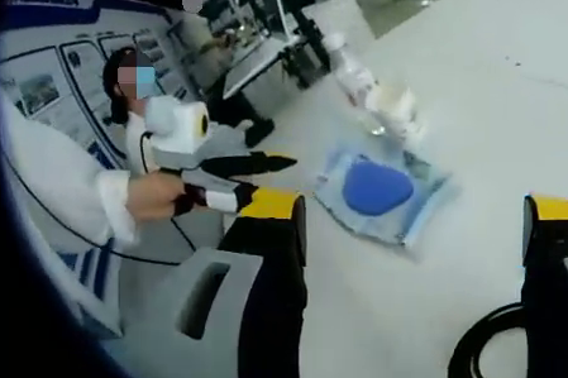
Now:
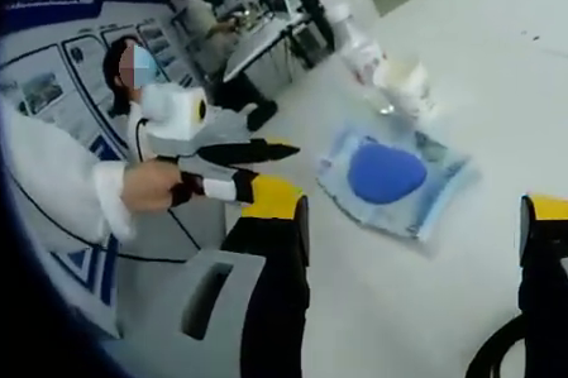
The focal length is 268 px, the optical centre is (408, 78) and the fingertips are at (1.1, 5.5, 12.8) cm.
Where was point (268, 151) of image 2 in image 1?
[267, 162]
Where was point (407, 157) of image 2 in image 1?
[396, 174]
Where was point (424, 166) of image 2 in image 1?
[411, 182]
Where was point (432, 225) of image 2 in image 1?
[416, 233]
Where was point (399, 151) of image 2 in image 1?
[388, 168]
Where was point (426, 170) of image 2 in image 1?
[413, 185]
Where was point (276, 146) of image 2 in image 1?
[274, 157]
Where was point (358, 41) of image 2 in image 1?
[352, 67]
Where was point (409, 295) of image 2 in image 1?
[397, 295]
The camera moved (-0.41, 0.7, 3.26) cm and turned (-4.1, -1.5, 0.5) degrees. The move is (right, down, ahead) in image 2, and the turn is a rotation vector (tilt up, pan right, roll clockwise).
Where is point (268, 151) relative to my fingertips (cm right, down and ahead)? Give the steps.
In image 1: (267, 162)
Lens distortion: too large to triangulate
Depth: about 29.4 cm
Right of the camera: about -17.5 cm
Down from the camera: about 9.1 cm
From the fingertips = (right, down, depth) - fingertips = (-17.5, 9.1, 29.4) - (1.1, 5.5, 12.8) = (-18.6, 3.6, 16.6) cm
Between the fingers? no
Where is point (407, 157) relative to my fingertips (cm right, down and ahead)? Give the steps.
In image 1: (396, 174)
Lens distortion: small
With the camera's turn undone = (396, 174) rotated by (4.1, 1.5, -0.5) degrees = (404, 153)
Shift in y = 153 - 157 = -4 px, too small to triangulate
Depth: about 30.3 cm
Right of the camera: about 0.0 cm
Down from the camera: about 9.2 cm
From the fingertips = (right, down, depth) - fingertips = (0.0, 9.2, 30.3) - (1.1, 5.5, 12.8) = (-1.1, 3.7, 17.5) cm
Between the fingers? no
